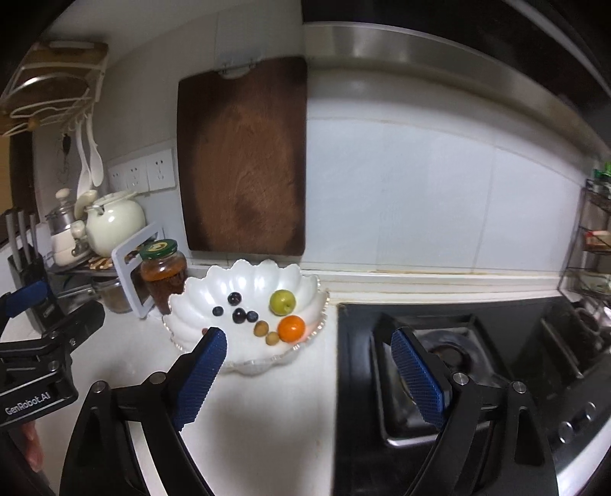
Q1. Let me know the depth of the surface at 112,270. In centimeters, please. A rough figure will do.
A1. 35 centimetres.

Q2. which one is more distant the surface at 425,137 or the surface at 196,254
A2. The surface at 196,254.

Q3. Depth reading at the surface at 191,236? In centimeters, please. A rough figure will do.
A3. 48 centimetres.

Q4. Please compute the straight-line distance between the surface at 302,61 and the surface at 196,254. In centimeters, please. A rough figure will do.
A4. 48 centimetres.

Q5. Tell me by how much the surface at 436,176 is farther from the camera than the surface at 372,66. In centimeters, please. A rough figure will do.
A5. 10 centimetres.

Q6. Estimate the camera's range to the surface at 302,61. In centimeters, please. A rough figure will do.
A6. 30 centimetres.

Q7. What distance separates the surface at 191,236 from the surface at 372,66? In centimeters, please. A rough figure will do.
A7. 50 centimetres.

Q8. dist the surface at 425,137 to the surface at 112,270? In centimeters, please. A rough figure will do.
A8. 66 centimetres.

